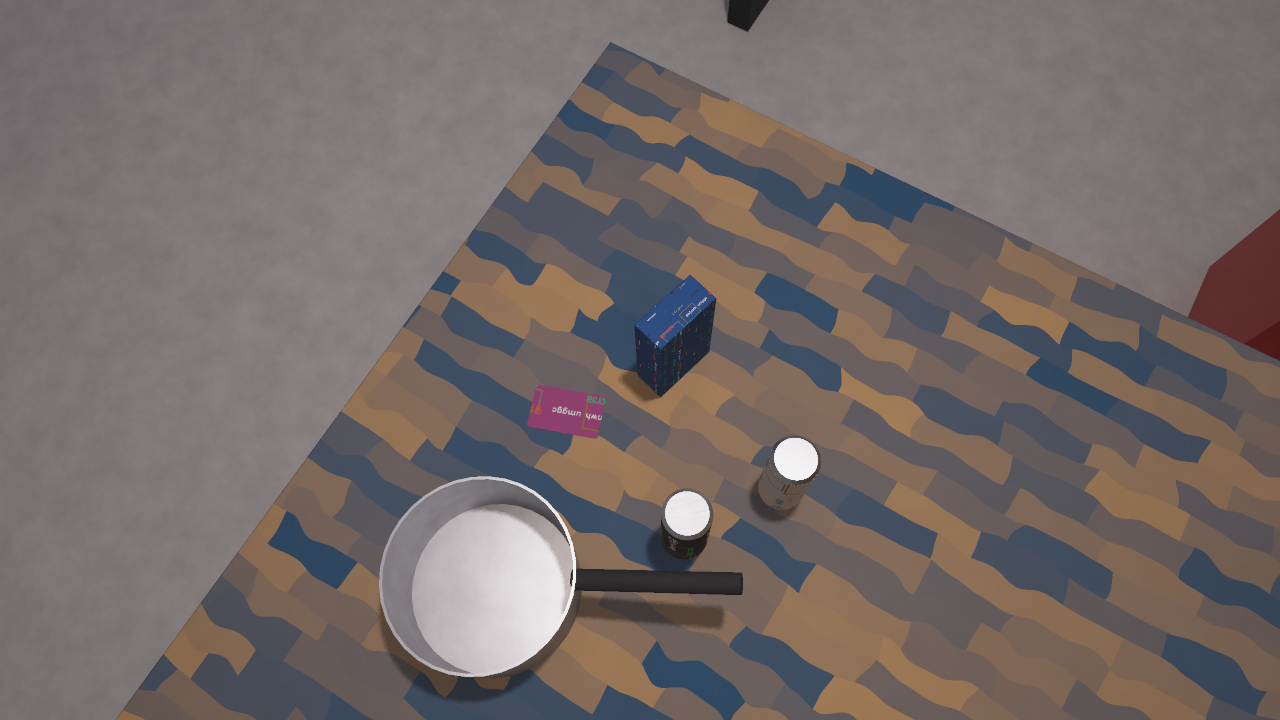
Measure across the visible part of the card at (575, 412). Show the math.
True size ≈ 8.5 cm
Opposite edges: (532, 405), (601, 417)
Apparent size = sqrt((601 - 532)^2 + (417 - 405)^2) = 70 px
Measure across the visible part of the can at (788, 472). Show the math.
True size ≈ 4.8 cm
Opposite edges: (767, 462), (810, 483)
Apparent size = sqrt((810 - 767)^2 + (483 - 462)^2) = 48 px
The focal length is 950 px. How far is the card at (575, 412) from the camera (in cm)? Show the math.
Distance from the camera = focal length * true size / apparent size = 950 * 8.5 / 70 = 115.4 cm
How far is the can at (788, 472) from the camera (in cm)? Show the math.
Distance from the camera = focal length * true size / apparent size = 950 * 4.8 / 48 = 95.0 cm
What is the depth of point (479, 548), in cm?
108.0
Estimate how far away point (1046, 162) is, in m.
2.114
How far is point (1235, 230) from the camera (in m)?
2.046
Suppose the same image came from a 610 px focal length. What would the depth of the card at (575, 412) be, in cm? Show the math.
Distance from the camera = focal length * true size / apparent size = 610 * 8.5 / 70 = 74.1 cm
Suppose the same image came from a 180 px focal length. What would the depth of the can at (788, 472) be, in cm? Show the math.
Distance from the camera = focal length * true size / apparent size = 180 * 4.8 / 48 = 18.0 cm
